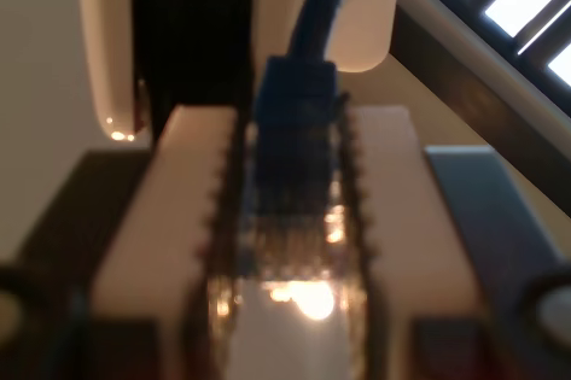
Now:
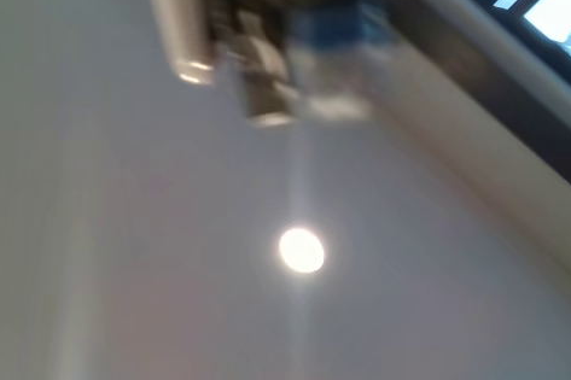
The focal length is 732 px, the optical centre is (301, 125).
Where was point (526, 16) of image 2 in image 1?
[546, 61]
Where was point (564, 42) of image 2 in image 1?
out of view
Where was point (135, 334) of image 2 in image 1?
hidden
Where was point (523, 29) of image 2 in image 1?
[542, 74]
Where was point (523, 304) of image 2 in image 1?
hidden
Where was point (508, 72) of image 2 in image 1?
[527, 118]
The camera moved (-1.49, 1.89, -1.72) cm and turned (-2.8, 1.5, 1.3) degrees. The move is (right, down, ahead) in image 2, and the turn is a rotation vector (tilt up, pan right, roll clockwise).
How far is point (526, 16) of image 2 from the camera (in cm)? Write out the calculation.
Same point in image 1: (546, 61)
Lens distortion: small
With the camera's turn undone = (546, 61) rotated by (2.8, -1.5, -1.3) degrees = (524, 20)
Parallax in y = 20 - 16 = 4 px, too small to triangulate
Estimated depth: about 275.5 cm
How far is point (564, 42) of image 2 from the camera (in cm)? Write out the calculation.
Same point in image 1: out of view, so can't triangulate
Estimated depth: about 276.2 cm
